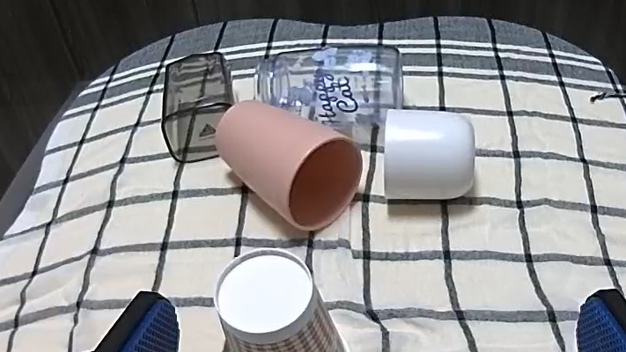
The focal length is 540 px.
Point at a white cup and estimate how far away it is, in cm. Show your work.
Position in the image: (430, 149)
Opposite edges: (384, 155), (474, 155)
Apparent span = 474 − 384 = 90 px
Real span ≈ 6.4 cm
Depth = focal length × real span / apparent span = 540 × 6.4 / 90 = 38.4 cm
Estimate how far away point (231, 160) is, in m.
0.42
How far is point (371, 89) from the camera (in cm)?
43.9
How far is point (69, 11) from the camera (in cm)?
110.9
